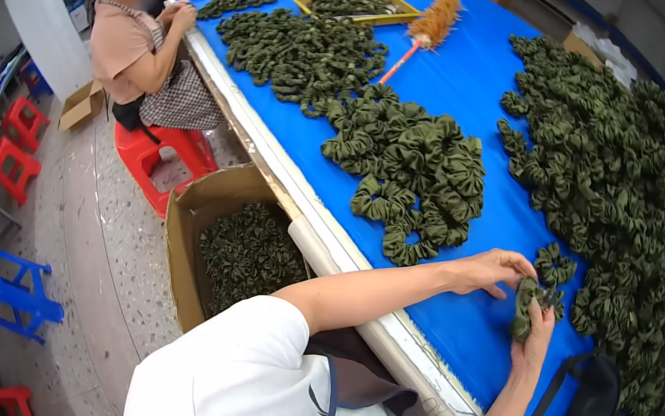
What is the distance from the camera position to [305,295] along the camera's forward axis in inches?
13.98

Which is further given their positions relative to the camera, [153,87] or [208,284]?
[208,284]

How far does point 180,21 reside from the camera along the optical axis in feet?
2.237

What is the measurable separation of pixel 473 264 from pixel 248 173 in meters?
0.740

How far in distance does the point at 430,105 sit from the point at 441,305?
1.471ft

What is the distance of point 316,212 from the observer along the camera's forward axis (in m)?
0.474

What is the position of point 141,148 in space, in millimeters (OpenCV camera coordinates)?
(-749, -222, 889)

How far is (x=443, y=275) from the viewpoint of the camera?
0.350 metres

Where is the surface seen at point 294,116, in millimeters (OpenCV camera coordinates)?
(-83, -197, 575)

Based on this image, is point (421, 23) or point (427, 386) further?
point (421, 23)

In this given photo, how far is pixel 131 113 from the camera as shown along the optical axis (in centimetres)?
84.4

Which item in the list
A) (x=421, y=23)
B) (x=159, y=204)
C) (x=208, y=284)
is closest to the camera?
(x=421, y=23)

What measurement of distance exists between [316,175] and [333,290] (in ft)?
0.737

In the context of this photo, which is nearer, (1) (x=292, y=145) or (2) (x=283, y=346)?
(2) (x=283, y=346)

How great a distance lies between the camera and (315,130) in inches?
21.81

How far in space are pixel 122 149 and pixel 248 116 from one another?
28.40 inches

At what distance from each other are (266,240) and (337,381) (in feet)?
2.572

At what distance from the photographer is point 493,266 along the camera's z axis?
344mm

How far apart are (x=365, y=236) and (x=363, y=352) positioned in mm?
266

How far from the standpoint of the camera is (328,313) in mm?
354

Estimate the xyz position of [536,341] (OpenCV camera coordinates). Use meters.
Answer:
(0.305, 0.206, 0.299)

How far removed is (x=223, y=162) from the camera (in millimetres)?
1436

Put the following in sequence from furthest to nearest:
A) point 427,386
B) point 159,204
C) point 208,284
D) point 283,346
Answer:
point 159,204
point 208,284
point 427,386
point 283,346
